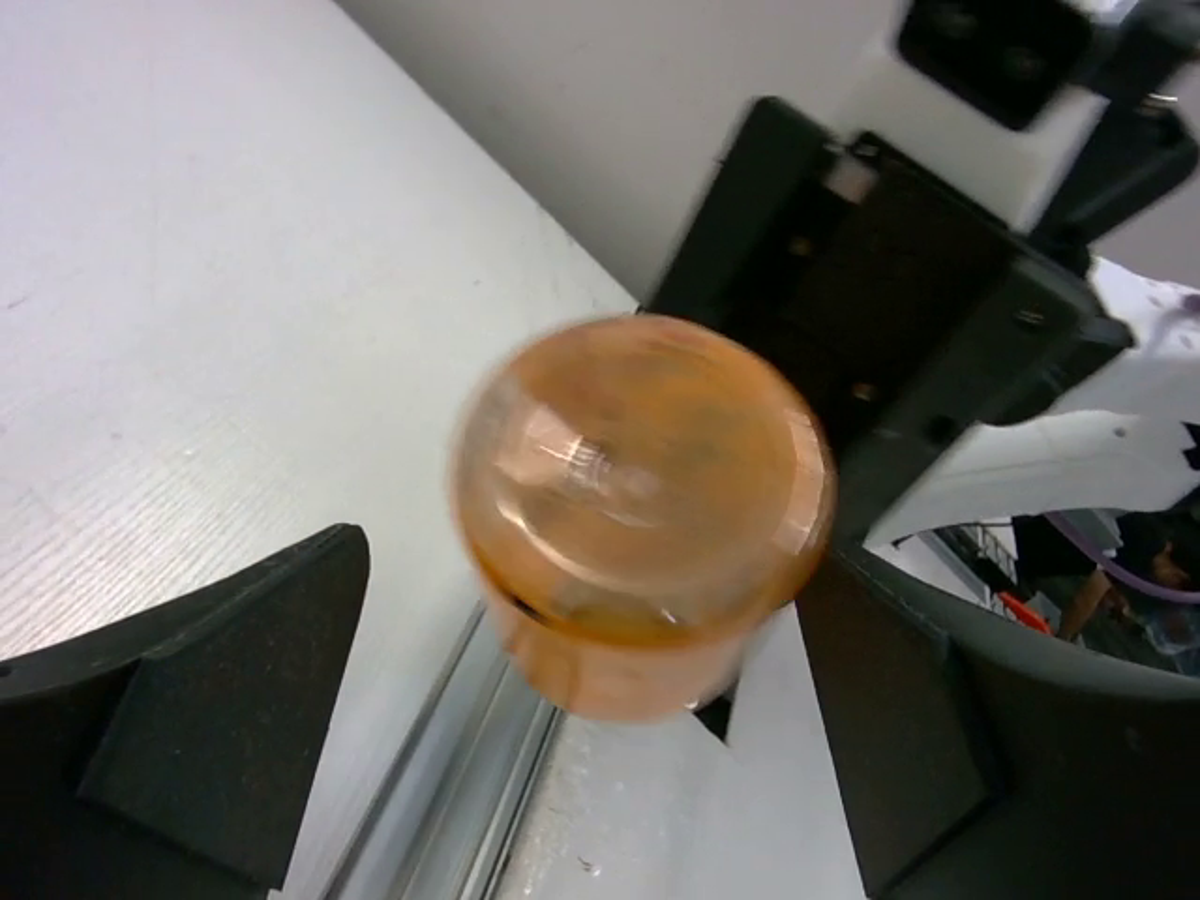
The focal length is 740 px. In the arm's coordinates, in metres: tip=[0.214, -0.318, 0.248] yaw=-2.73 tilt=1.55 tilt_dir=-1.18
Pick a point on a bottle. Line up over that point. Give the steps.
Bottle: pixel (644, 473)
Going straight down, the gripper lands at: (576, 540)
Offset right in the picture ≈ -0.009 m, after correcting for the viewing angle (in raw pixels, the point is right of the landing spot)
Offset up in the picture ≈ -0.005 m, after correcting for the viewing angle (in raw pixels, the point is above the landing spot)
Picture right, in the arm's axes = (cos(yaw), sin(yaw)) = (cos(-2.73), sin(-2.73)) = (-0.916, -0.400)
Picture up, in the arm's axes = (-sin(yaw), cos(yaw)) = (0.400, -0.916)
Move = offset right × picture right + offset up × picture up = -0.009 × (-0.916, -0.400) + (-0.005) × (0.400, -0.916) = (0.006, 0.008) m
Target = tip + move = (0.214, -0.318) + (0.006, 0.008) = (0.220, -0.310) m
Distance to move = √(0.006² + 0.008²) = 0.010 m
Already lined up (within 0.02 m)? 0.010 < 0.02, so yes
